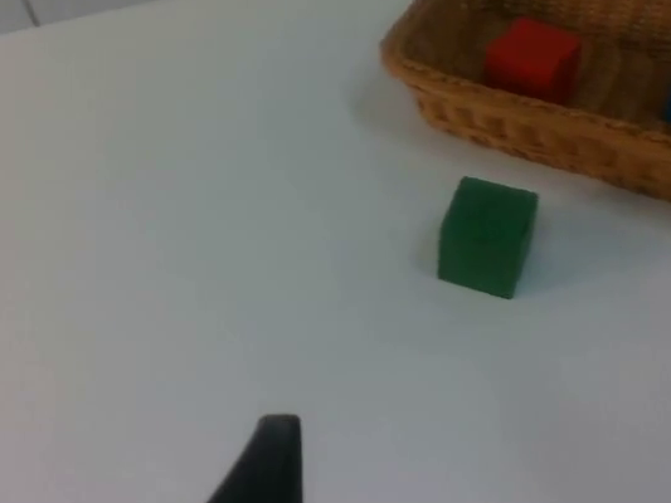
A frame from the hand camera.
I need to know whether the green cube @ (489, 235) is too wide for fingers that open to 0.1 m. Is it? Return JSON.
=> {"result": false}
To drag the green cube @ (489, 235) across to the basket @ (543, 141), does it go up or down in the image? Return JSON.
=> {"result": "up"}
